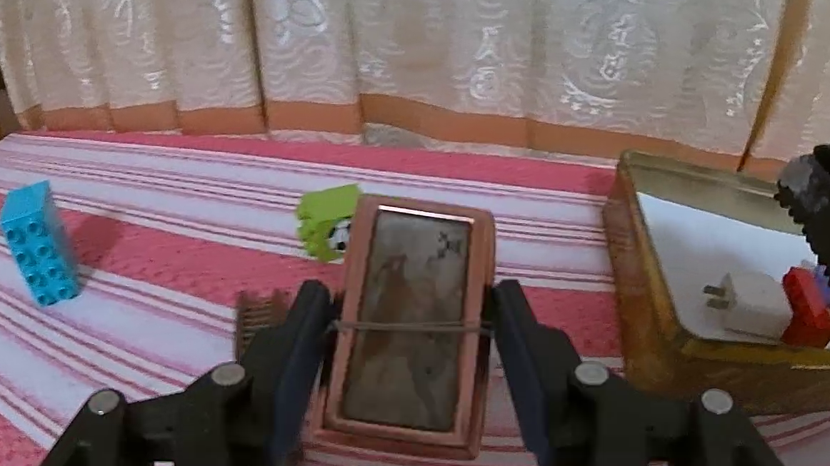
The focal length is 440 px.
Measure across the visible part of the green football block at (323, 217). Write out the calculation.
True size ~ 4.6 cm
Edges: (312, 258), (333, 187)
Size in pixels = sqrt((333 - 312)**2 + (258 - 187)**2) = 74 px
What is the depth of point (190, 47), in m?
0.35
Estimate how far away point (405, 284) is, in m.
0.11
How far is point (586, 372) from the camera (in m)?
0.07
